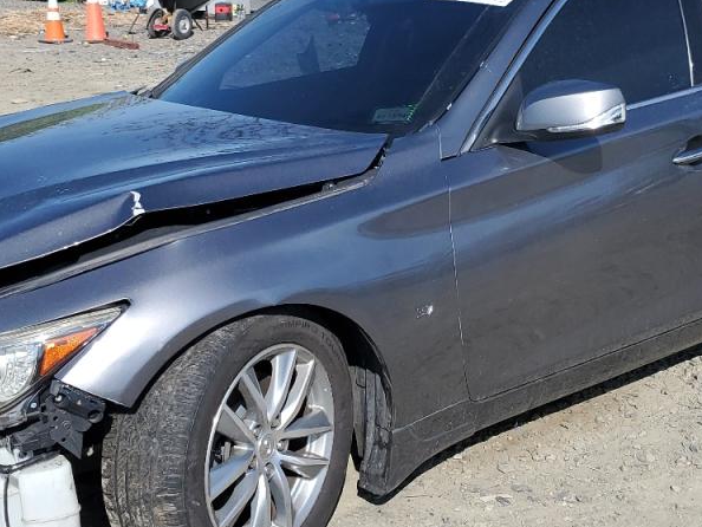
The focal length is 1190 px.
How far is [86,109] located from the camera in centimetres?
445

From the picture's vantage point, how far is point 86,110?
442cm

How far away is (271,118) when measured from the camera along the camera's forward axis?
155 inches

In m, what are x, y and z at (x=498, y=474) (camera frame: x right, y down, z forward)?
(0.49, 0.71, 4.01)

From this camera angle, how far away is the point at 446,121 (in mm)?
3614

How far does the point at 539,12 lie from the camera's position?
12.8 ft

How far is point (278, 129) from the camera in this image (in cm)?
376

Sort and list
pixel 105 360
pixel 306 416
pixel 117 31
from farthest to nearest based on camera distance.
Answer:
pixel 117 31 → pixel 306 416 → pixel 105 360

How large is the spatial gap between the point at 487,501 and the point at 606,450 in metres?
0.60

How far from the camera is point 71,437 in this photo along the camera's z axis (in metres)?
2.86

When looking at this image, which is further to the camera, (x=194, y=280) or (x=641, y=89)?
(x=641, y=89)

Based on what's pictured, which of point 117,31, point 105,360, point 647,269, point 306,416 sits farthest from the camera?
point 117,31

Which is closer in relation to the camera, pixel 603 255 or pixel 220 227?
pixel 220 227

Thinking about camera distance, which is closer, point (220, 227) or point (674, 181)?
point (220, 227)

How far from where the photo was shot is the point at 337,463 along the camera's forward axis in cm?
346

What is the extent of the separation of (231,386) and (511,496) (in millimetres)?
1217

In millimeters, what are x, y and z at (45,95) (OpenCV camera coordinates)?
(-2960, -1631, 11413)

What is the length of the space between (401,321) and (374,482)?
0.51 metres

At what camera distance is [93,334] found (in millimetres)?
2879

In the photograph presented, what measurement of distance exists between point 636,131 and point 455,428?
1.20 m

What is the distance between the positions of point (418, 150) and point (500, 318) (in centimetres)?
58

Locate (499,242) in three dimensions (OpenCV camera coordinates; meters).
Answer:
(0.45, -0.06, 3.62)

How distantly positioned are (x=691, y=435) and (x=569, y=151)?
4.08 feet
